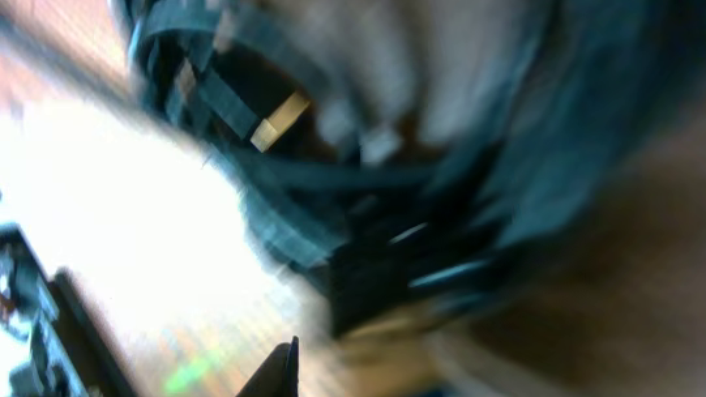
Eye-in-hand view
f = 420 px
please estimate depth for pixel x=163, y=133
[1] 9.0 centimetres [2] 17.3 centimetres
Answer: 2
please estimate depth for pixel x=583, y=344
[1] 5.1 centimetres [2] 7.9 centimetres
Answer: 2
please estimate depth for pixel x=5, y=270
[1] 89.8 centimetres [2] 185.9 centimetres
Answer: 2
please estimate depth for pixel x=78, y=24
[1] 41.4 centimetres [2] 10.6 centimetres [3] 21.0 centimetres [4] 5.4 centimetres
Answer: 3
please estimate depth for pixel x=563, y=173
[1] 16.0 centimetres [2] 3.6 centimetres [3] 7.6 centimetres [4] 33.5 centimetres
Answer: 3
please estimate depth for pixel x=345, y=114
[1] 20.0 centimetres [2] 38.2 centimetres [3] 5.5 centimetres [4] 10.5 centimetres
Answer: 4
